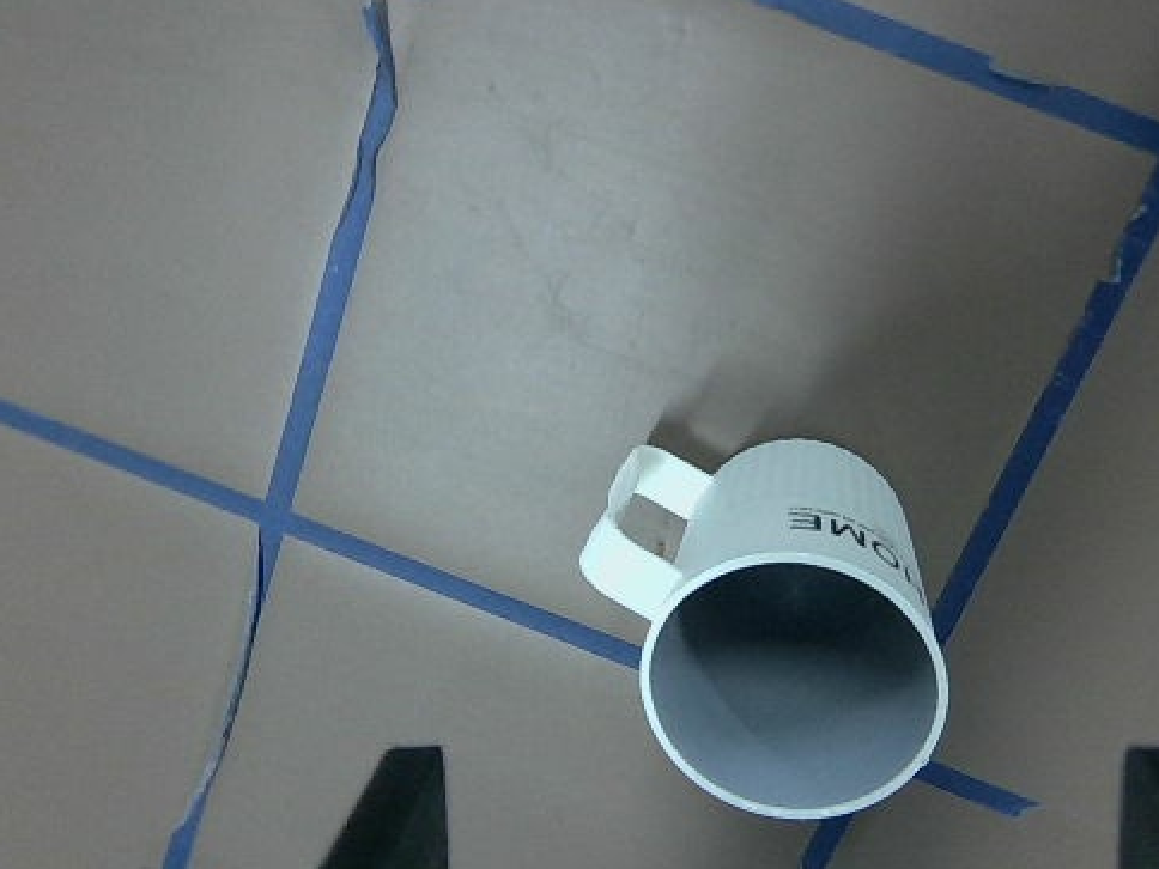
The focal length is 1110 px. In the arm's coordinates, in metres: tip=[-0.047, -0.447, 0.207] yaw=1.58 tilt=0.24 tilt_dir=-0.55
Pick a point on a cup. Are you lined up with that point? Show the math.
Cup: pixel (839, 731)
Where the gripper would land: (811, 357)
Offset right in the picture ≈ 0.012 m
Offset up in the picture ≈ -0.093 m
Picture right, in the arm's axes = (cos(yaw), sin(yaw)) = (cos(1.58), sin(1.58)) = (-0.009, 1.000)
Picture up, in the arm's axes = (-sin(yaw), cos(yaw)) = (-1.000, -0.009)
Move = offset right × picture right + offset up × picture up = 0.012 × (-0.009, 1.000) + (-0.093) × (-1.000, -0.009) = (0.093, 0.013) m
New position = tip + move = (-0.047, -0.447) + (0.093, 0.013) = (0.046, -0.434) m
Distance to move = √(0.093² + 0.013²) = 0.094 m
Lined up (within 0.02 m)? 0.094 ≥ 0.02, so no
